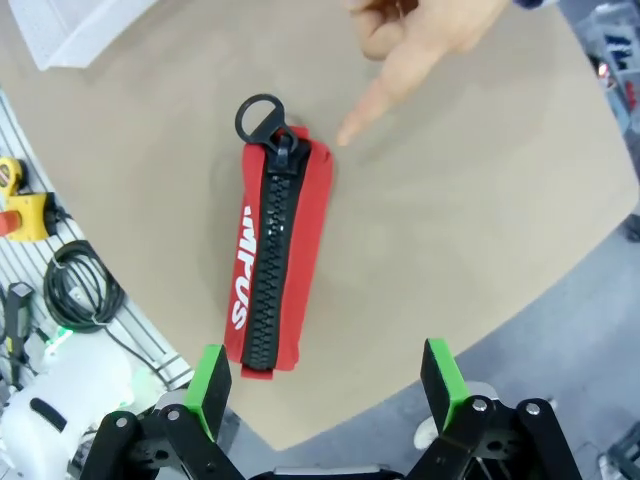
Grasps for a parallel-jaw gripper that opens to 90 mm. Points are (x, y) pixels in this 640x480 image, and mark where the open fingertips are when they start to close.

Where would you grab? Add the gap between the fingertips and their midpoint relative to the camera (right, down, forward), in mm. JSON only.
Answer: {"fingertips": [[234, 241], [330, 231]], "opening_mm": 76, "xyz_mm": [-30, -8, 281]}

